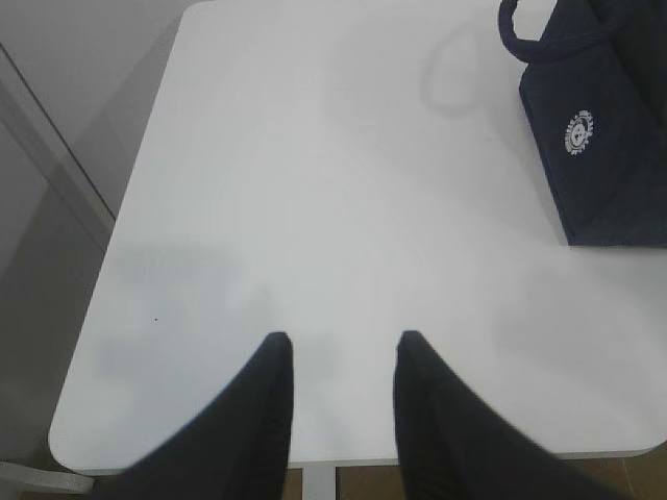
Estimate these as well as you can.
Operator: Distance of the small white round logo near (578, 131) from the lens?
Robot: The depth is 354 mm.
Operator: Distance of point (533, 332) from the lens?
Robot: The depth is 335 mm.
Operator: Distance of point (490, 265) from the lens?
Robot: The depth is 369 mm.
